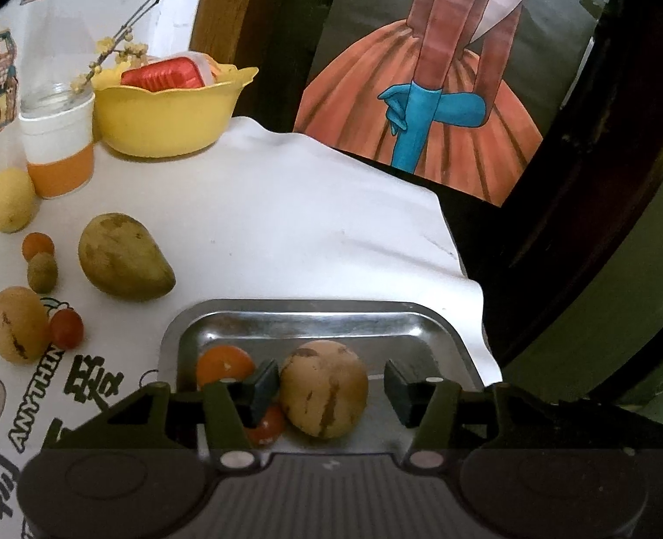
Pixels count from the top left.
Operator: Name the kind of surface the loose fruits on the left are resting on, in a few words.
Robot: a white covering with black printed lettering
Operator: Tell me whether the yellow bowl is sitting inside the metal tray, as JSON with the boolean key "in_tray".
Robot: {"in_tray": false}
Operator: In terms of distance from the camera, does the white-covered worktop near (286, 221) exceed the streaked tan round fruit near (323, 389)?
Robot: Yep
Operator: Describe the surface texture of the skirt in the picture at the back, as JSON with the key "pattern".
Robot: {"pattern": "vertical pleats or folds with darker lines"}
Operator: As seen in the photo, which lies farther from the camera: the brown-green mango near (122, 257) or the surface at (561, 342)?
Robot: surface at (561, 342)
